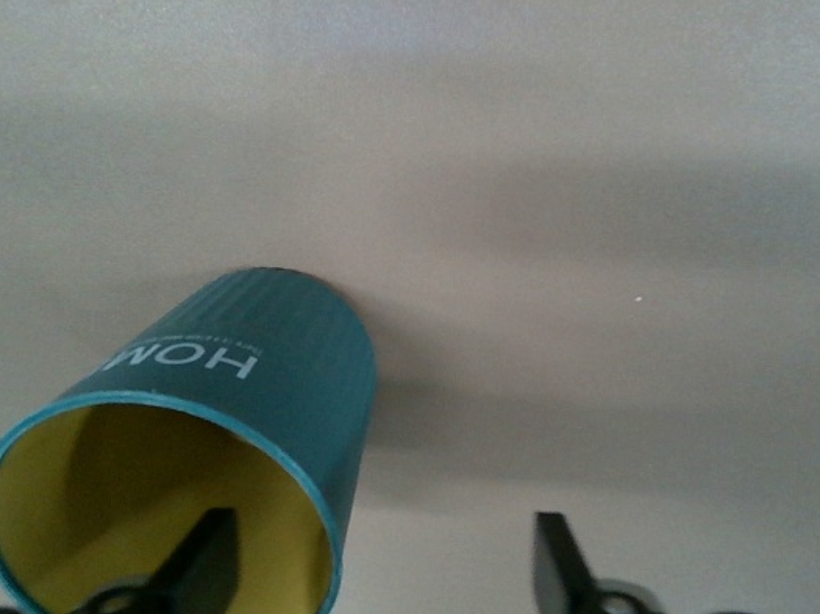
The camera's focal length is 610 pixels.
Move the end effector until it points at the cup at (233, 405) — how far in each direction, sideways and vertical? (in centimeters) No need to be exact.

left by 3, then up by 4

